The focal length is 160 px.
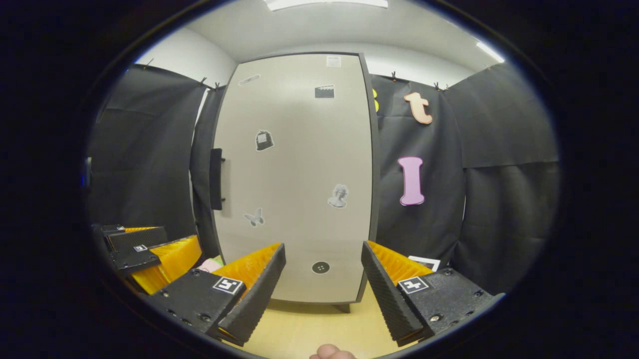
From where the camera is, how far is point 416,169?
2.652ft

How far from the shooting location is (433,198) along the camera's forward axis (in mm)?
795

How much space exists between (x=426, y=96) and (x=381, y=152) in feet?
1.972

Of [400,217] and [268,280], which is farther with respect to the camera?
[400,217]

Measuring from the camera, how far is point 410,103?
81.2cm

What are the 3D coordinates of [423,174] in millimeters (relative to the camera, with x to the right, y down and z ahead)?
(601, -58, 806)

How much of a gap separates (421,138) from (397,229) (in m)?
0.652

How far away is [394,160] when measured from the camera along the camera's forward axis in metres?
0.858

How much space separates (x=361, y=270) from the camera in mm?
262

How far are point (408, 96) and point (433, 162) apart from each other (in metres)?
0.522

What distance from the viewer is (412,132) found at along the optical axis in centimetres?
82.7

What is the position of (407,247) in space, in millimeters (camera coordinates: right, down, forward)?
(543, 458, 838)

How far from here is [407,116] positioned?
82.6cm

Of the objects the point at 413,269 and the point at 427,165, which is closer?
the point at 413,269

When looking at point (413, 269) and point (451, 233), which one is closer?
point (413, 269)

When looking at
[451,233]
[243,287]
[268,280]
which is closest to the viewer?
[243,287]

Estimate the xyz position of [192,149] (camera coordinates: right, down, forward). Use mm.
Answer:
(-778, -230, 716)

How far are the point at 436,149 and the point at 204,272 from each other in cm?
108.9

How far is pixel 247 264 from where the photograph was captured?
0.095 m

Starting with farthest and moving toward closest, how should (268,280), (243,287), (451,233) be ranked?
(451,233) > (268,280) > (243,287)

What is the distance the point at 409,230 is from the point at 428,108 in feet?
2.960

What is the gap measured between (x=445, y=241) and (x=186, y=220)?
4.978 ft

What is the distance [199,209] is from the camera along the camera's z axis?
0.756m
